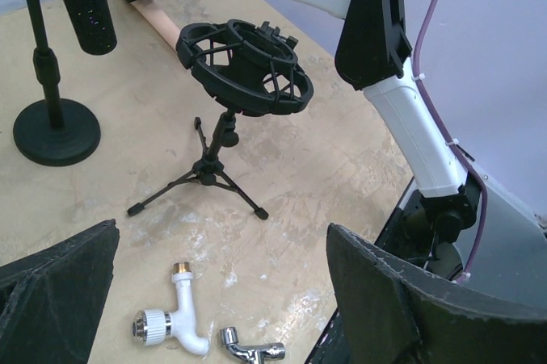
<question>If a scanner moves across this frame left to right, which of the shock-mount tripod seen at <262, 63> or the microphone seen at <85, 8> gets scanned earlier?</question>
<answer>the microphone</answer>
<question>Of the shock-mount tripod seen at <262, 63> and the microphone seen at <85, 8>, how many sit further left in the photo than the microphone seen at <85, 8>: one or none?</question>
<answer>none</answer>
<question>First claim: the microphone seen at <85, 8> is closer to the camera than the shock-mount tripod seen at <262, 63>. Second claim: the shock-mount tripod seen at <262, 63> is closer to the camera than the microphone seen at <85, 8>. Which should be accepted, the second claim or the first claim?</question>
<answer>the second claim</answer>
